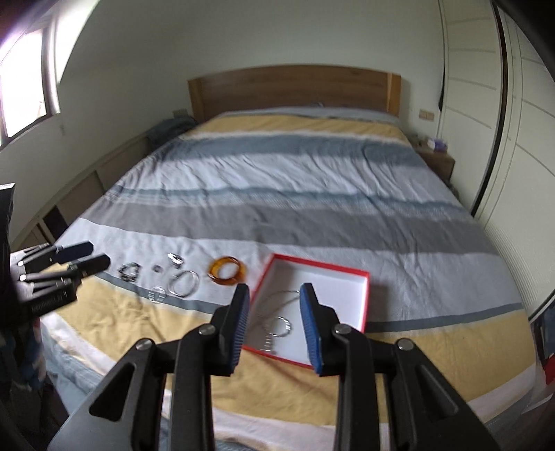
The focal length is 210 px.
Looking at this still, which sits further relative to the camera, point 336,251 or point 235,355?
point 336,251

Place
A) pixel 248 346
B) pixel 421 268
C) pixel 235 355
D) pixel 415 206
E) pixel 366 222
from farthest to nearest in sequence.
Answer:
1. pixel 415 206
2. pixel 366 222
3. pixel 421 268
4. pixel 248 346
5. pixel 235 355

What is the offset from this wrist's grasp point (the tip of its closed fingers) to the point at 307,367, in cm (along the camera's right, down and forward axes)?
(5.2, 18.2, 16.5)

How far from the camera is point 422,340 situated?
11.58 inches

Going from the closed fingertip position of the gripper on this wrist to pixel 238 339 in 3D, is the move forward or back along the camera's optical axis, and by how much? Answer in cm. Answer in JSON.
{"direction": "back", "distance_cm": 5.0}

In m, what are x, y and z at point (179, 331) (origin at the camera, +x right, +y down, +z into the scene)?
(-0.184, 0.188, 0.351)

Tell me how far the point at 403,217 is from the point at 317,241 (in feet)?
0.960

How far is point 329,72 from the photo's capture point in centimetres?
130.7

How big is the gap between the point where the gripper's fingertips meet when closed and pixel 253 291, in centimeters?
27.0

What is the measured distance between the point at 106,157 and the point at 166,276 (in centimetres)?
155.1

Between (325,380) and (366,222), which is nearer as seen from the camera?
(325,380)

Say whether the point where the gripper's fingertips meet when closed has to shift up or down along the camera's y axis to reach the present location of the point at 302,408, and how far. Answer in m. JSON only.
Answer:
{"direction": "down", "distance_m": 0.233}

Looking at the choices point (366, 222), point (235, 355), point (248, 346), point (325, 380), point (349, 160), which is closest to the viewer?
point (235, 355)

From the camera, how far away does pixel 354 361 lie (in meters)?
0.060

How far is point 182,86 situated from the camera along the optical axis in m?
1.546

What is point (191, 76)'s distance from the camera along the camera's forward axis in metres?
1.480

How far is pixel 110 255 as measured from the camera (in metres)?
0.514

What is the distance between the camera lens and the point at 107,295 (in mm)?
406

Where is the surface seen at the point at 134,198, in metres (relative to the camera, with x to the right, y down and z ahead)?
(-0.606, -0.151, 0.767)

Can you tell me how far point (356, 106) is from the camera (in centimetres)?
144.1

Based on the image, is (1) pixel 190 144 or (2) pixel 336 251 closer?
(2) pixel 336 251

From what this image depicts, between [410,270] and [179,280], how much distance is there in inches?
21.34

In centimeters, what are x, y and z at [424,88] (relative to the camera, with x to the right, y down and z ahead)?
(132.2, -127.9, 119.7)

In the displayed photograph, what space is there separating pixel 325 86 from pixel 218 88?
36.21 inches

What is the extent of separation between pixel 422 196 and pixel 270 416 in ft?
2.641

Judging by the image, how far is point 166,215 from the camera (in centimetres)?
66.1

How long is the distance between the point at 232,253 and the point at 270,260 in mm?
113
